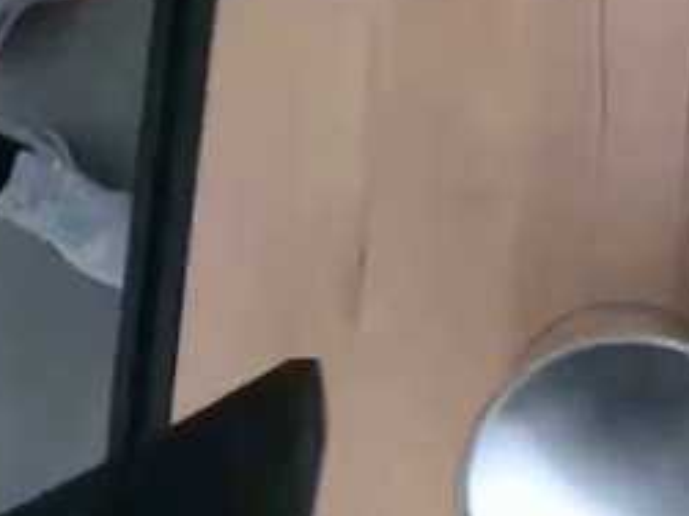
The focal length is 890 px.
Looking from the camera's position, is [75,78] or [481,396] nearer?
[481,396]

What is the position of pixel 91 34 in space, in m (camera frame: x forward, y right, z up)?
(1.202, -0.309, 0.284)

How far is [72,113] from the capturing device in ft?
3.962

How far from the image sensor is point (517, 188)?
262 mm

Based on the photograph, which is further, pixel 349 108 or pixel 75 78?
pixel 75 78

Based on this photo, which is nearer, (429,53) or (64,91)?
(429,53)

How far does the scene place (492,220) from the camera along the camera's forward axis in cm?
26.5

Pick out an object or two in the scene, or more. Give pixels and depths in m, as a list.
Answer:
- silver-topped can (632, 487): 0.160 m

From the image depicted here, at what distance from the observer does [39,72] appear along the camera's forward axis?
4.005ft

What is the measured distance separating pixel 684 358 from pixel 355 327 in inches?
5.26

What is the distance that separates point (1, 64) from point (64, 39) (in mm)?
90

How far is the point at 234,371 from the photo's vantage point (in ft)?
0.946

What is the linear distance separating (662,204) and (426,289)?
0.247ft

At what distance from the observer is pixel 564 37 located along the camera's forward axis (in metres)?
0.258

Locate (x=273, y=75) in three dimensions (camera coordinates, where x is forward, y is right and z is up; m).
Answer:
(0.284, -0.020, 0.056)

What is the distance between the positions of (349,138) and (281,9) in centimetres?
4.6

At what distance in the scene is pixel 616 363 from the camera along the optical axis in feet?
0.528

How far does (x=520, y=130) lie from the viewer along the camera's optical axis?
10.31 inches
